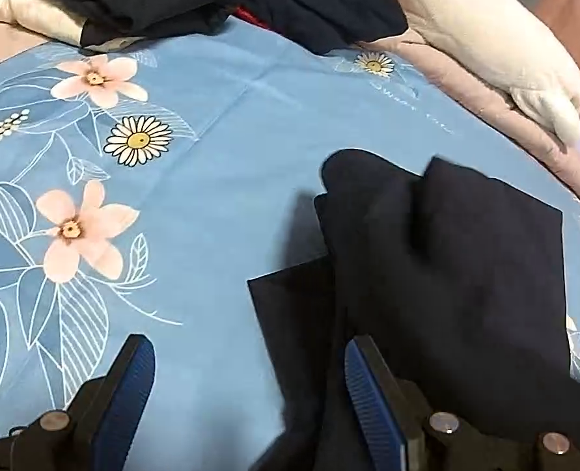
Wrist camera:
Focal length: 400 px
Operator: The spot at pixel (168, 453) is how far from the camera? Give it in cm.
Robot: about 18.9 centimetres
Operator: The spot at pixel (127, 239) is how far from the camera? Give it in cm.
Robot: about 26.3 centimetres
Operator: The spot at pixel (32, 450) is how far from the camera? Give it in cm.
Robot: about 5.7 centimetres
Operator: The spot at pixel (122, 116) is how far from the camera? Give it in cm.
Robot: about 34.0 centimetres
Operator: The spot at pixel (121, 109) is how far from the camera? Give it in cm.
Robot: about 34.4 centimetres
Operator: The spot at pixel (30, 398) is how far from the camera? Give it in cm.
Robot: about 17.1 centimetres
